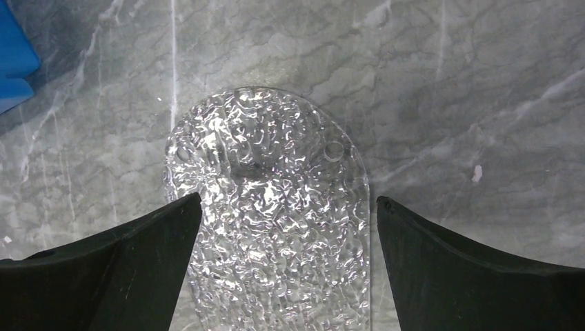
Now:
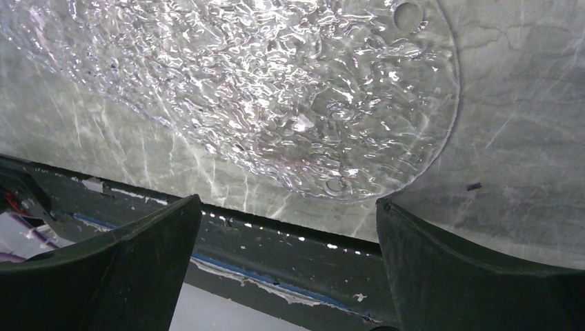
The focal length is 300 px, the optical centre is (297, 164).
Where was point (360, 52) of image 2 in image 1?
out of view
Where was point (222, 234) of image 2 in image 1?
out of view
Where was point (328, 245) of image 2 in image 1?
out of view
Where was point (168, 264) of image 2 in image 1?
on the gripper
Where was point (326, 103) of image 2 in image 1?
out of view
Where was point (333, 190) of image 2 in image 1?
out of view
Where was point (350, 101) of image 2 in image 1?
out of view
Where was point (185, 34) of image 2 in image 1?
out of view
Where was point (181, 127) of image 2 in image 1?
out of view
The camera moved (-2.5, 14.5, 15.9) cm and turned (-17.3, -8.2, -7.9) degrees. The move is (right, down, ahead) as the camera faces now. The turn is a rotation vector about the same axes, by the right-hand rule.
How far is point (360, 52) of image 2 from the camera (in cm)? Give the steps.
Match in image 1: out of view, so can't triangulate
Depth by eye ≈ 11.3 cm
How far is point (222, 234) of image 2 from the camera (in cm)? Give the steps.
Match in image 1: out of view, so can't triangulate
Depth by eye ≈ 23.2 cm
